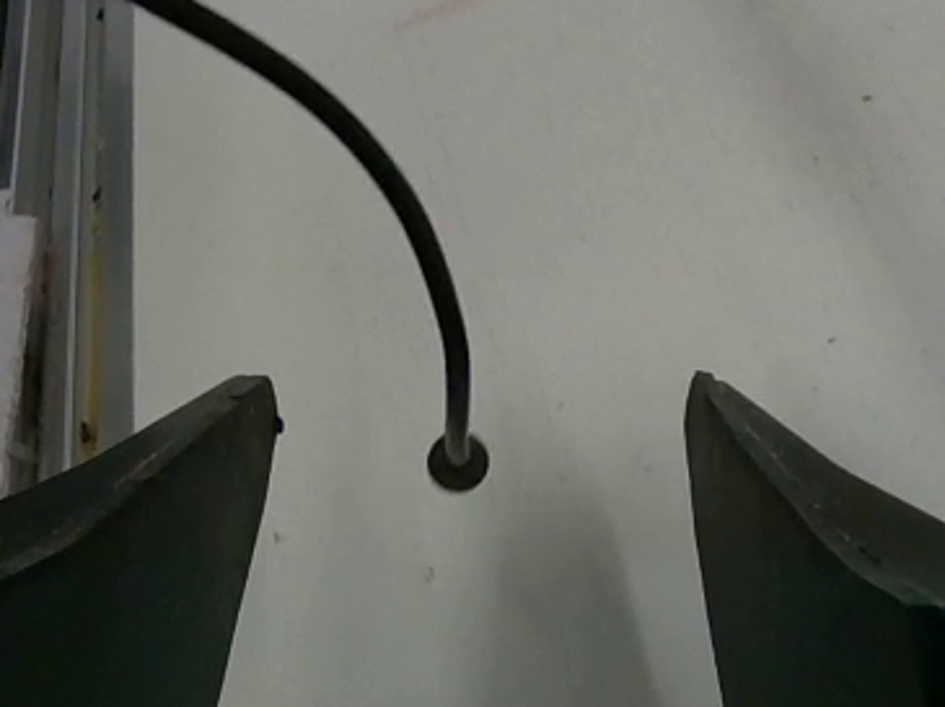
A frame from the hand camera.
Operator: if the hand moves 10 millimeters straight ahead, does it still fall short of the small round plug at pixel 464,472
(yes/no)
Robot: yes
